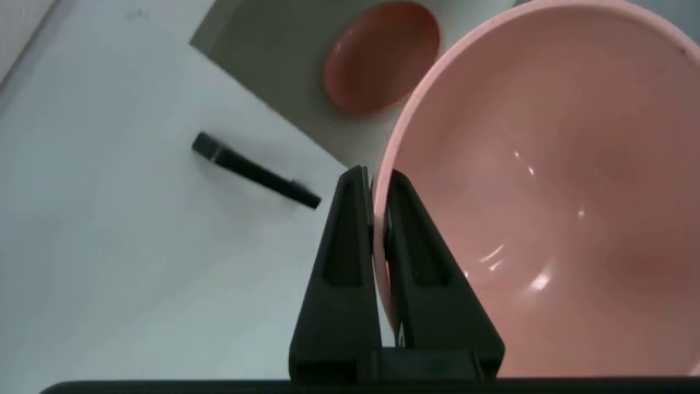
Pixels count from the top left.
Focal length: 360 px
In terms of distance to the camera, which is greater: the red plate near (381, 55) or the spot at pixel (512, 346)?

the red plate near (381, 55)

